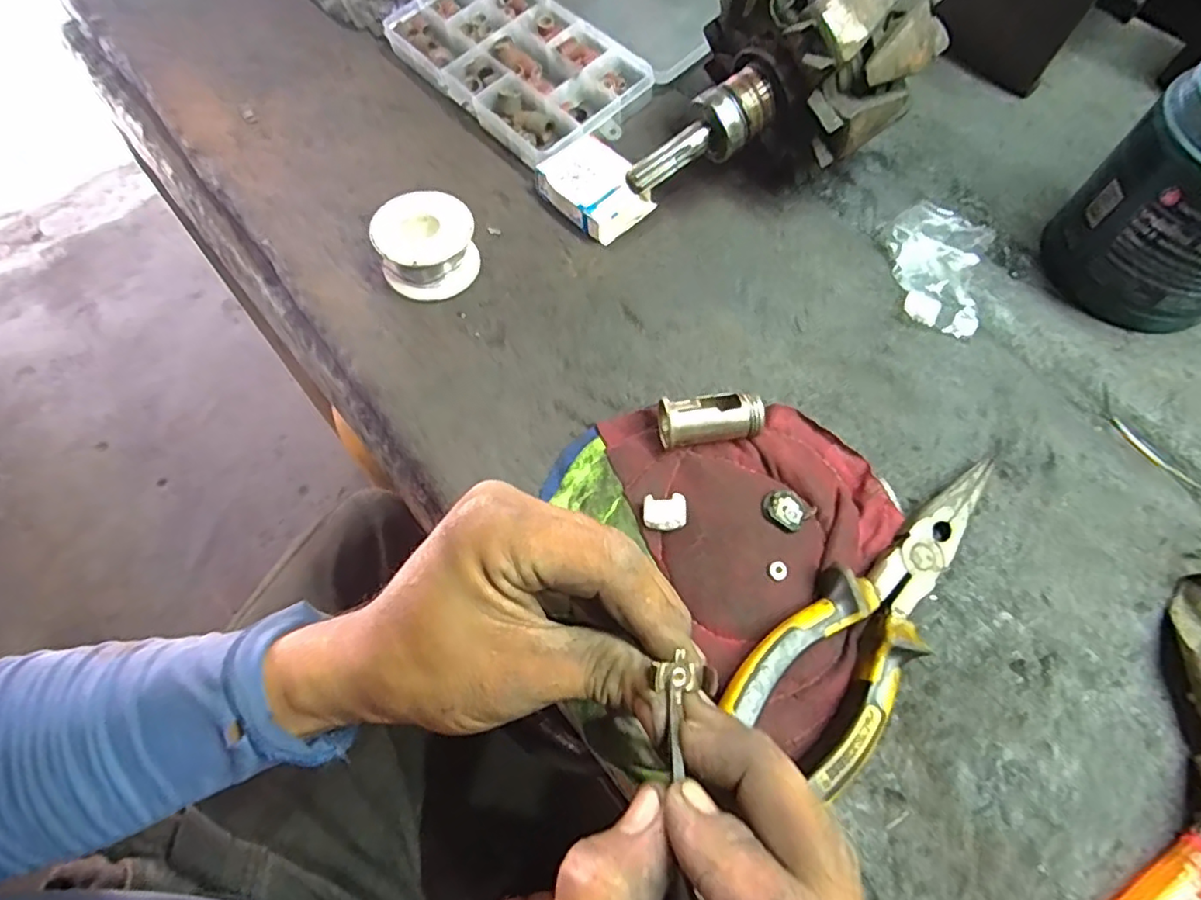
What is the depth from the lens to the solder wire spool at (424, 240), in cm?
34.3
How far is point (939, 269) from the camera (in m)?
0.319
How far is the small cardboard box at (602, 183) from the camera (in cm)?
36.5
